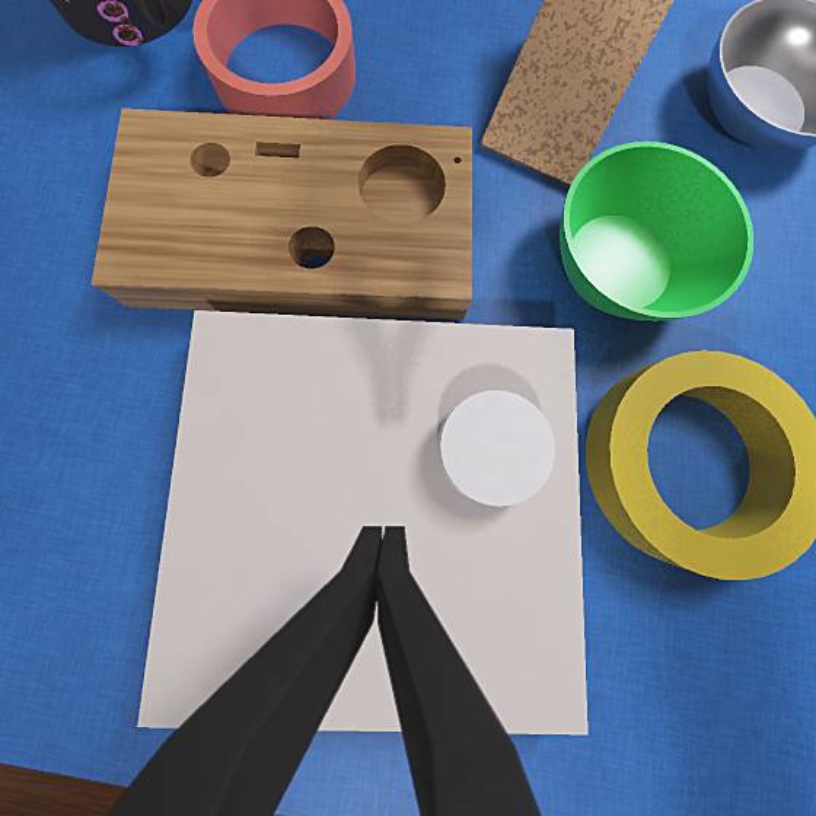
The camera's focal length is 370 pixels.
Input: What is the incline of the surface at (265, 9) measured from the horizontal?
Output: about 90°
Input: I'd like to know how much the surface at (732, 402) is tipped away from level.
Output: about 90°
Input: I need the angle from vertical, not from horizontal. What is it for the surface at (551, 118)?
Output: about 63°
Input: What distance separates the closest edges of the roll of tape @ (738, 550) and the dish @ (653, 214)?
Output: about 2 centimetres
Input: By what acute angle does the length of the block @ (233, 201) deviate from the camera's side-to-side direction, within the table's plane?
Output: about 1°
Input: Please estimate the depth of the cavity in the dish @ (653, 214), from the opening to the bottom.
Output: about 3 centimetres
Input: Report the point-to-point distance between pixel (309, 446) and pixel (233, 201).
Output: about 14 centimetres
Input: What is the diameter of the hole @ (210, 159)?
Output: about 2 centimetres
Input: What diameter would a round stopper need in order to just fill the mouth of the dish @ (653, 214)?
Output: about 9 centimetres
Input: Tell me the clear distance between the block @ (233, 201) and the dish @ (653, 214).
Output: about 5 centimetres
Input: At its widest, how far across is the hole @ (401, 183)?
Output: about 5 centimetres
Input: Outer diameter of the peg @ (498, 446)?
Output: about 5 centimetres
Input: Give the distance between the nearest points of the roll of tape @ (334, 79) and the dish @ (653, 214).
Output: about 15 centimetres
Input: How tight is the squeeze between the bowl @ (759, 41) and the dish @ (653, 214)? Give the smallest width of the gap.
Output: about 5 centimetres
